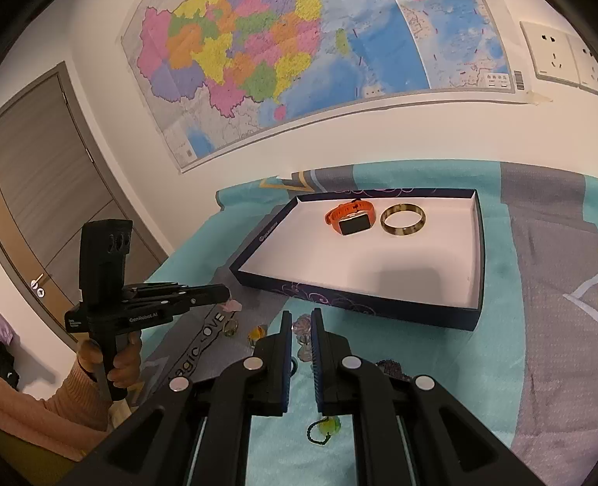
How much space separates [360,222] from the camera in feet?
1.014

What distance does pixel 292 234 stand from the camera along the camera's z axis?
14.93 inches

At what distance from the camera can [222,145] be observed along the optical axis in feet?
1.835

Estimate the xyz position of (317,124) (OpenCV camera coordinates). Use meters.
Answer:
(0.033, -0.217, 0.399)

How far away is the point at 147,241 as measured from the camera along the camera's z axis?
129.3 centimetres

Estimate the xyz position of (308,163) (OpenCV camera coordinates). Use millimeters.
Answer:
(20, -162, 468)

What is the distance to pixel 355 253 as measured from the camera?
286mm

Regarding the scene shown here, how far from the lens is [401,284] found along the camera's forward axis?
0.729 ft

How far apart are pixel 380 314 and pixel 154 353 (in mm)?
314

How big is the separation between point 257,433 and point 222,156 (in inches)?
24.08

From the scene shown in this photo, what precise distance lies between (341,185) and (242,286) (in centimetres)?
25.4

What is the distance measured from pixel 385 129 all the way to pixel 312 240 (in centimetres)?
21.8

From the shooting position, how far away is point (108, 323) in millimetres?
144

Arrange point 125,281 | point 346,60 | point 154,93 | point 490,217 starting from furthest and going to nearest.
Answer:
1. point 125,281
2. point 154,93
3. point 346,60
4. point 490,217

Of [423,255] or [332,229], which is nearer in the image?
[423,255]

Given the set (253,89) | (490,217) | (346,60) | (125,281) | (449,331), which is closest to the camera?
(449,331)

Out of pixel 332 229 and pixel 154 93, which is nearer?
pixel 332 229

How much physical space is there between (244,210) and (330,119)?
0.305 meters

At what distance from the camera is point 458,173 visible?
29.0cm

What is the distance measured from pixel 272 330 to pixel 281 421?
4.07 inches

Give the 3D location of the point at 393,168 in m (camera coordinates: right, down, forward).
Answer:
(0.154, -0.125, 0.358)

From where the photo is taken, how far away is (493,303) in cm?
15.8

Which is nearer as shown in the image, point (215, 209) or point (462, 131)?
point (462, 131)
